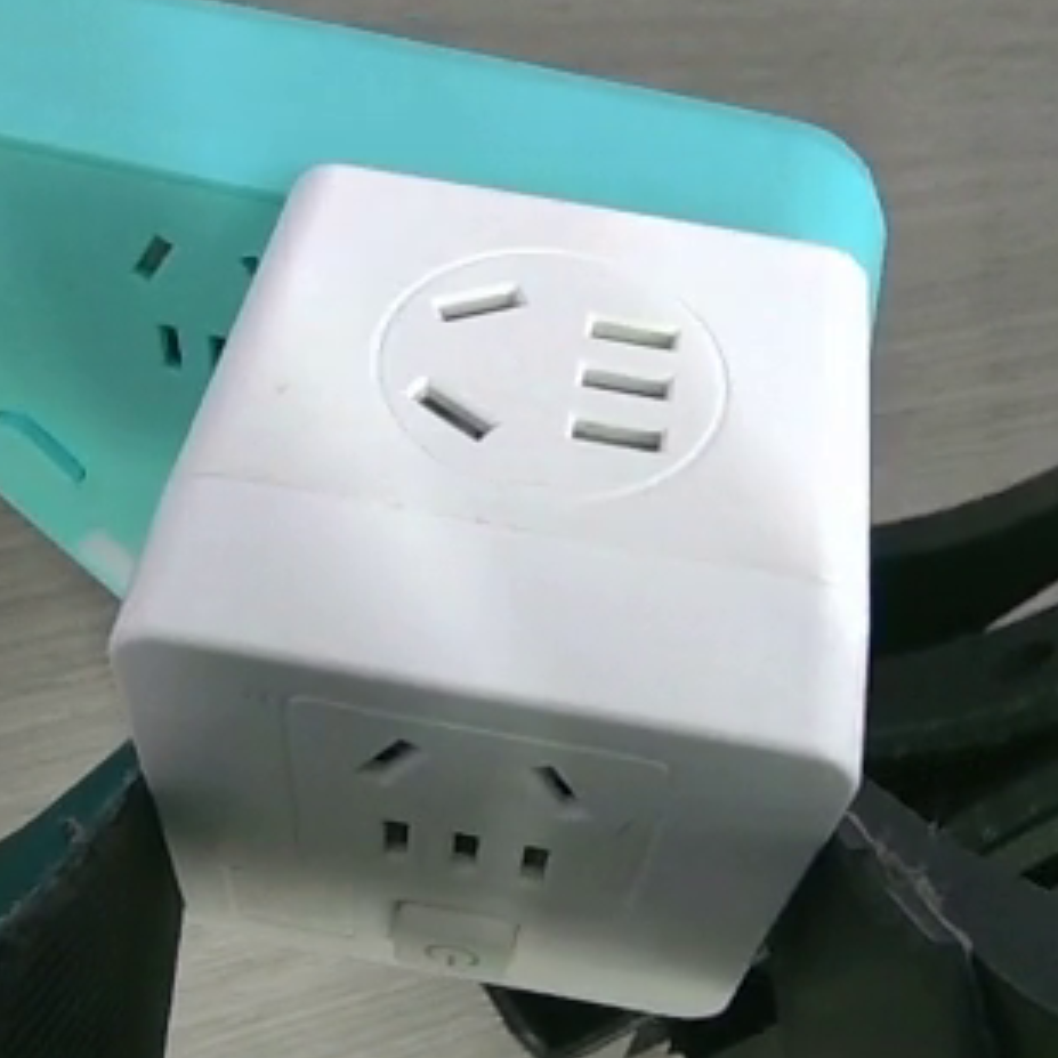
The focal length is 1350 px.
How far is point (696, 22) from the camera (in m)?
0.300
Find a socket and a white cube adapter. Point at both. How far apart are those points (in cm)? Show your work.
Socket: at (5, 176), depth ~ 14.9 cm
White cube adapter: at (491, 638), depth ~ 10.4 cm
Difference across the image ~ 7.5 cm
Depth difference = 14.9 - 10.4 = 4.5 cm
Distance = sqrt(difference across the image**2 + depth difference**2) = sqrt(7.5**2 + 4.5**2) = 8.7 cm
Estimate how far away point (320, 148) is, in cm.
14.5
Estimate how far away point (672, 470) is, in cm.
11.3
